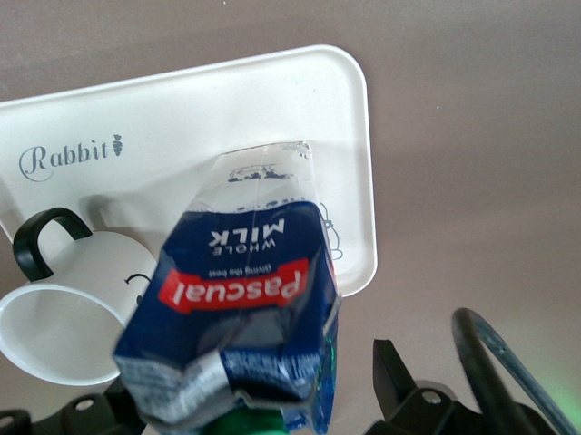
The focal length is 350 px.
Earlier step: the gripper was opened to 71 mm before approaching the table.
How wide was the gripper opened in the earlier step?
71 mm

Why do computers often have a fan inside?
A fan moves air over the hot parts so they don't overheat.

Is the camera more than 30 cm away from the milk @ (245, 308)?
No

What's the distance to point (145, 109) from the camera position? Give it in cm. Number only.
26.0

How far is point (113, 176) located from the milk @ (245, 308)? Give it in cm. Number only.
22.8

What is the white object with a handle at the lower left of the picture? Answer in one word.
Mug

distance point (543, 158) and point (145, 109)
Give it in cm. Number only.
32.6

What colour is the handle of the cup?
Black

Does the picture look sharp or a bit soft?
A bit soft

